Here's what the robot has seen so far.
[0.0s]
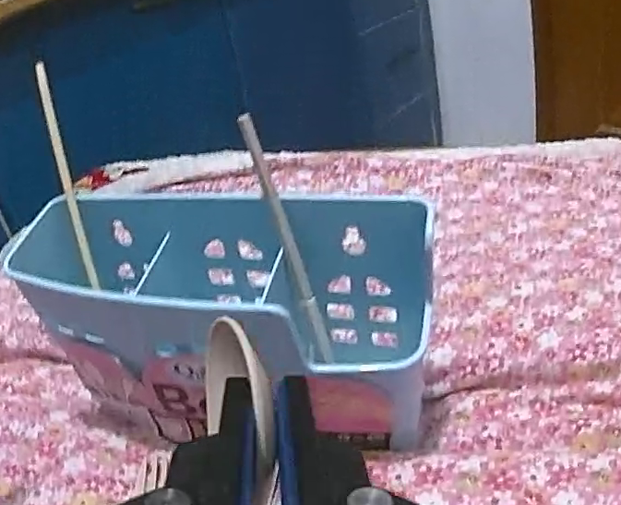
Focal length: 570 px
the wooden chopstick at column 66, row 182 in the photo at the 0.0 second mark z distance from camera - 272 mm
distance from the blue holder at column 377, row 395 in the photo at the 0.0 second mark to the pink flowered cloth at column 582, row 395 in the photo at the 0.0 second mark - 124 mm
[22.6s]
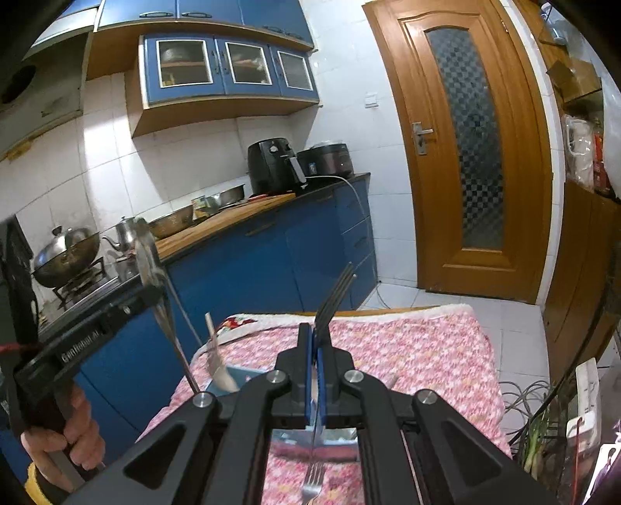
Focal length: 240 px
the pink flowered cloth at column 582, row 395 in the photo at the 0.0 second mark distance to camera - 269 mm
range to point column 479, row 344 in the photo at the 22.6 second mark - 324 mm
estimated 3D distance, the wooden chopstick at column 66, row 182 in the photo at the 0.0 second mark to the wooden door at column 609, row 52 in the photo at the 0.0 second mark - 1339 mm
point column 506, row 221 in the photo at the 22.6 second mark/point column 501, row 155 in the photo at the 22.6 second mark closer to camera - point column 501, row 155 in the photo at the 22.6 second mark
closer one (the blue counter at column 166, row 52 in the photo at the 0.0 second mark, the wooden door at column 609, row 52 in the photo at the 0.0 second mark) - the blue counter
